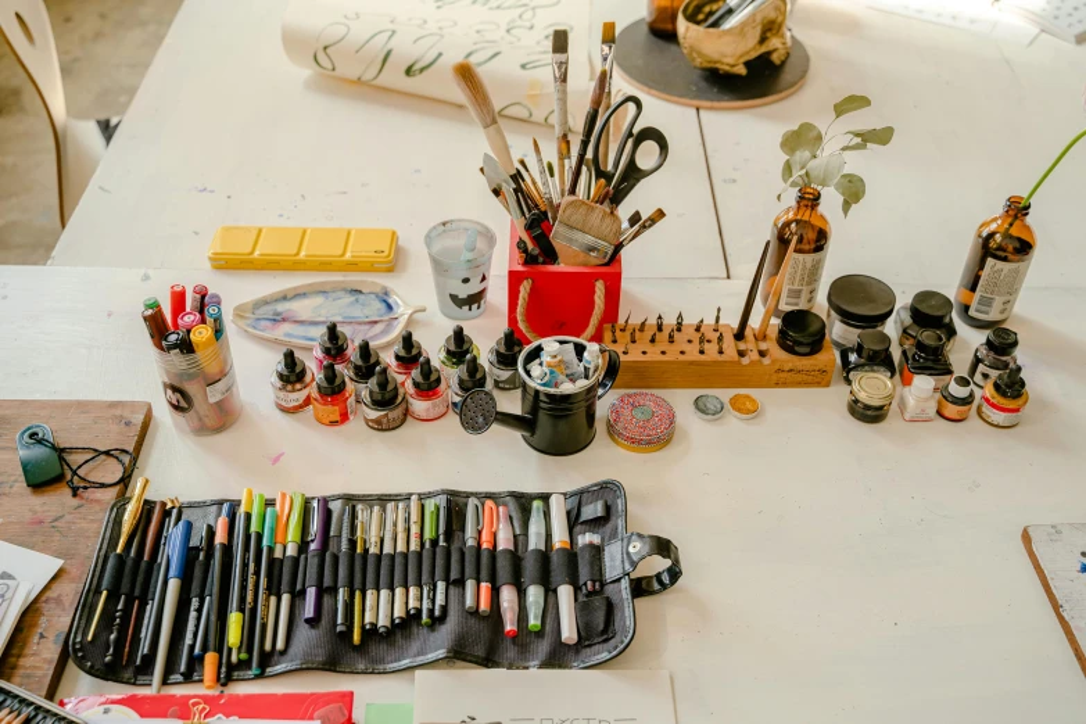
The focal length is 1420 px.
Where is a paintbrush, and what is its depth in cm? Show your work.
Pixel: (561, 99)
Edges: (556, 194), (559, 28)
Size in the image = √((559 − 556)² + (194 − 28)²) = 166 px
True size ≈ 14.5 cm
Depth = focal length × true size ÷ size in the image = 1420 × 14.5 ÷ 166 = 124.0 cm
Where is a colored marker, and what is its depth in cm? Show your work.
Pixel: (217, 598)
Edges: (208, 690), (226, 504)
Size in the image = √((226 − 208)² + (690 − 504)²) = 187 px
True size ≈ 13.9 cm
Depth = focal length × true size ÷ size in the image = 1420 × 13.9 ÷ 187 = 105.6 cm
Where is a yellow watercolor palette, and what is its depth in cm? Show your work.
Pixel: (303, 248)
Edges: (208, 248), (394, 250)
Size in the image = √((394 − 208)² + (250 − 248)²) = 186 px
True size ≈ 18.1 cm
Depth = focal length × true size ÷ size in the image = 1420 × 18.1 ÷ 186 = 138.2 cm
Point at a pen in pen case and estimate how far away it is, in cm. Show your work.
Pixel: (264, 591)
Edges: (255, 674), (271, 508)
Size in the image = √((271 − 255)² + (674 − 508)²) = 167 px
True size ≈ 12.6 cm
Depth = focal length × true size ÷ size in the image = 1420 × 12.6 ÷ 167 = 107.1 cm
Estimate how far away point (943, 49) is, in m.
1.767
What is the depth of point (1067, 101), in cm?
166.1
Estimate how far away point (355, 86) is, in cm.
167.3
